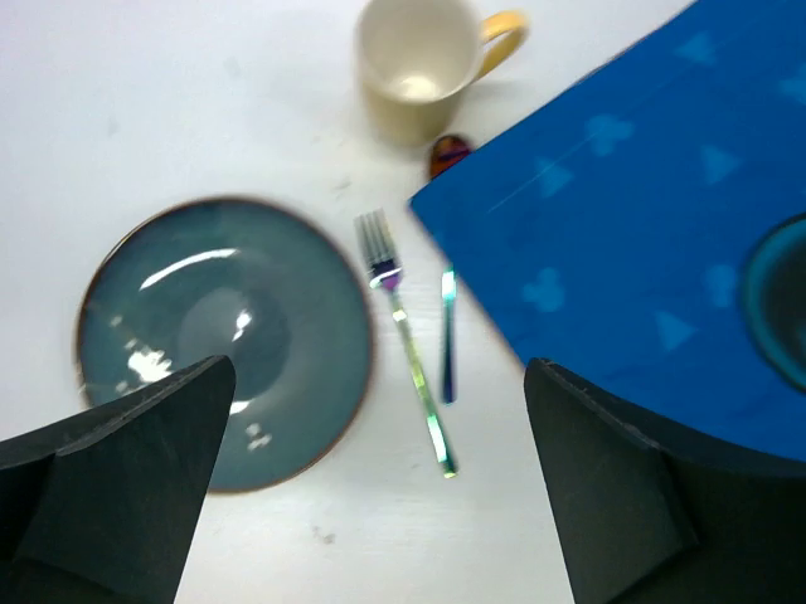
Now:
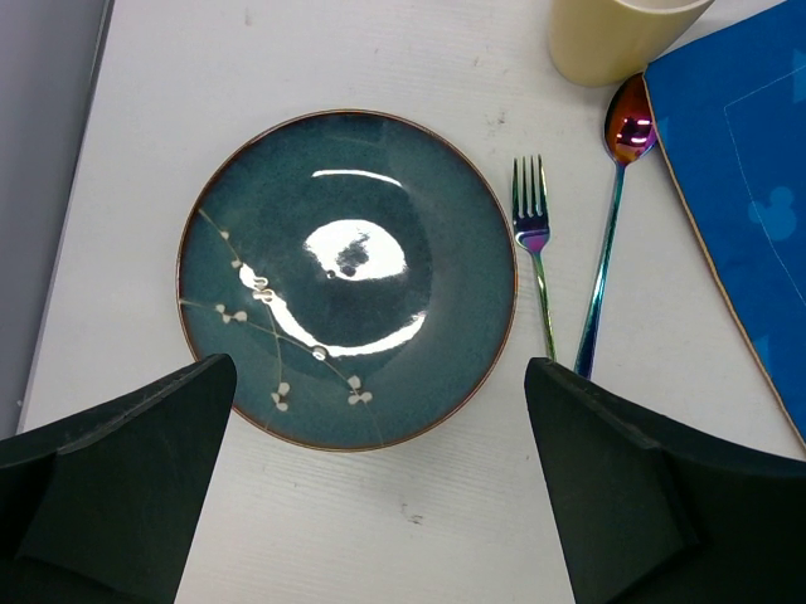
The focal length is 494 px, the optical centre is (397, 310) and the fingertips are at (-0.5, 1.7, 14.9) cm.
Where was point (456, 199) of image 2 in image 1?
[311, 260]
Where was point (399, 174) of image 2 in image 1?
[260, 246]
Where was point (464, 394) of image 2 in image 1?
[346, 422]
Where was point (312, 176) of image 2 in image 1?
[187, 258]
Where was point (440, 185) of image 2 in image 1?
[295, 251]
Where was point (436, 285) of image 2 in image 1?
[308, 333]
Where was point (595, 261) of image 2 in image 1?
[441, 292]
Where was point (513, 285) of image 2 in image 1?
[370, 324]
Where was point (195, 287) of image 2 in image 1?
[95, 372]
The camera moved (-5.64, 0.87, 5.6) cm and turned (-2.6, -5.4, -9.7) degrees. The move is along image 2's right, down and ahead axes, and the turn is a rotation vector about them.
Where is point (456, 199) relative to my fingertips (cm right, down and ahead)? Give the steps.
Match in image 1: (311, 260)
Lens distortion: small
With the camera's turn undone = (311, 260) rotated by (2.6, 5.4, 9.7) degrees = (369, 228)
Shift in x = 369 − 456 = -87 px
Pixels from centre = 369 − 397 = -28 px
Depth = (focal length × move right − pixels from centre × move ahead) ÷ shift = (494 × (-5.64) − (-28) × 5.6) ÷ (-87) = (-2786.16 − (-156.8)) ÷ (-87) = -2629.36 ÷ (-87) = 30.2 cm
Right of the camera = (x − centre x) × depth ÷ focal length = (456 − 397) × 30.2 ÷ 494 = 3.6 cm
Down from the camera = (y − centre y) × depth ÷ focal length = (199 − 310) × 30.2 ÷ 494 = -6.8 cm
From the fingertips = (right, down, depth) − fingertips = (3.6, -6.8, 30.2) − (-0.5, 1.7, 14.9) = (4.1, -8.5, 15.3) cm
Is that point where the fingertips would close? no
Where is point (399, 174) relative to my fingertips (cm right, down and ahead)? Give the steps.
Match in image 1: (260, 246)
Lens distortion: small
With the camera's turn undone = (260, 246) rotated by (2.6, 5.4, 9.7) degrees = (322, 207)
Shift in x = 322 − 399 = -77 px
Pixels from centre = 322 − 397 = -75 px
Depth = (focal length × move right − pixels from centre × move ahead) ÷ shift = (494 × (-5.64) − (-75) × 5.6) ÷ (-77) = (-2786.16 − (-420)) ÷ (-77) = -2366.16 ÷ (-77) = 30.7 cm
Right of the camera = (x − centre x) × depth ÷ focal length = (399 − 397) × 30.7 ÷ 494 = 0.1 cm
Down from the camera = (y − centre y) × depth ÷ focal length = (174 − 310) × 30.7 ÷ 494 = -8.5 cm
From the fingertips = (right, down, depth) − fingertips = (0.1, -8.5, 30.7) − (-0.5, 1.7, 14.9) = (0.6, -10.2, 15.8) cm
Is that point where the fingertips would close? no
